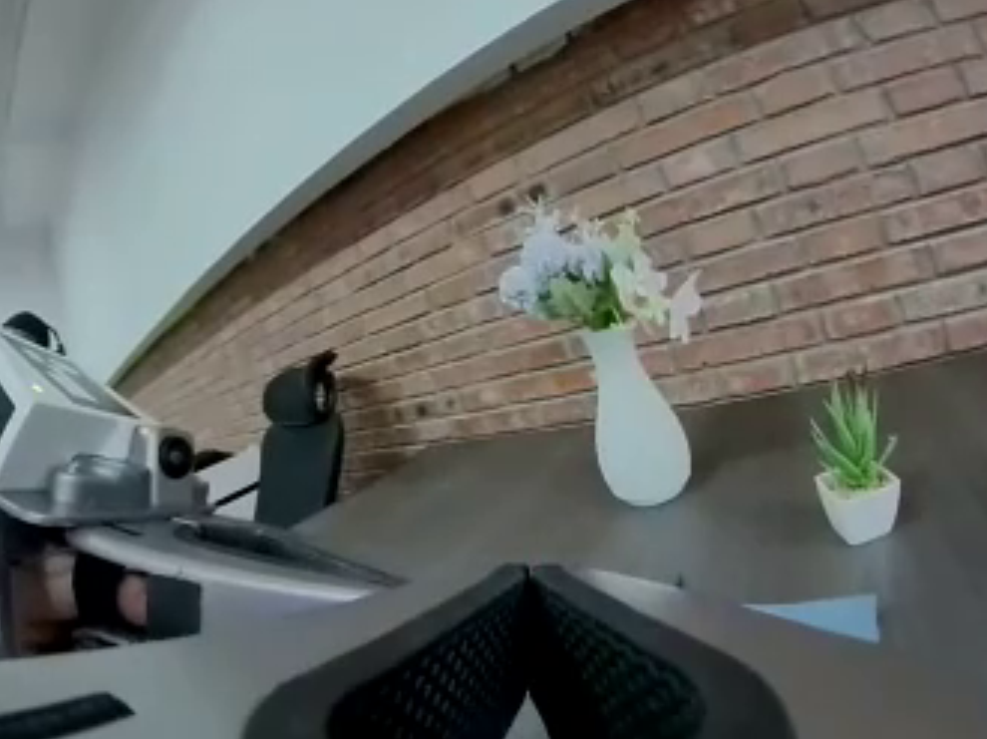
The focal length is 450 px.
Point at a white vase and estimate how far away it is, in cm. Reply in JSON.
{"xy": [644, 453], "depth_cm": 47.6}
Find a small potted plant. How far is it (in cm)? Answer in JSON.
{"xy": [856, 483], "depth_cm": 30.0}
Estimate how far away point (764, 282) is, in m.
0.675
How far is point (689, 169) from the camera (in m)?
0.693
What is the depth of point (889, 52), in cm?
50.4
